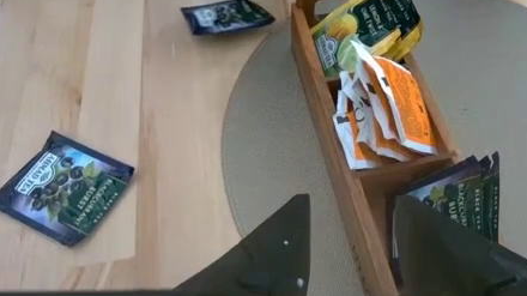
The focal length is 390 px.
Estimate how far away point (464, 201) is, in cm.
21.5
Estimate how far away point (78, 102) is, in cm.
31.2
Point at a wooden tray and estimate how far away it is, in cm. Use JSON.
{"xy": [363, 188], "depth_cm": 25.2}
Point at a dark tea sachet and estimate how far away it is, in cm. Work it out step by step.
Pixel: (59, 195)
Opposite edges: (37, 230), (81, 145)
Span in pixels = √((81 - 37)² + (230 - 145)²) = 96 px
Real span ≈ 6.5 cm
Distance from the camera = focal length × real span / span in pixels = 390 × 6.5 / 96 = 26.4 cm
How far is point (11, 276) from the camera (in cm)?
24.3
